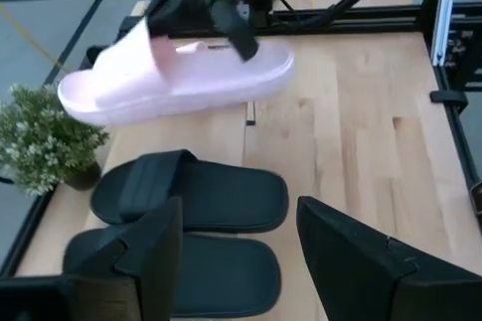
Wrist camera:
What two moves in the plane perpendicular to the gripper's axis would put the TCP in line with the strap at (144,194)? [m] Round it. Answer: Left 0.08 metres, down 0.11 metres
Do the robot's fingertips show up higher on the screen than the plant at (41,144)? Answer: Nope
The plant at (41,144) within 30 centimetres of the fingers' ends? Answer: Nope
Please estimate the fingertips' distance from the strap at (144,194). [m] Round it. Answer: Around 0.26 metres
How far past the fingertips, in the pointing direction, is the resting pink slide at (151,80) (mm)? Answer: Around 210 millimetres
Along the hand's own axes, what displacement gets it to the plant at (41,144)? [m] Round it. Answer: Left 0.25 metres, down 0.09 metres, forward 0.34 metres
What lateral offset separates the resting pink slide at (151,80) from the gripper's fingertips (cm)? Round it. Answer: Left 7 centimetres
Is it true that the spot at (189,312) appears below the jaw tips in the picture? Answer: Yep
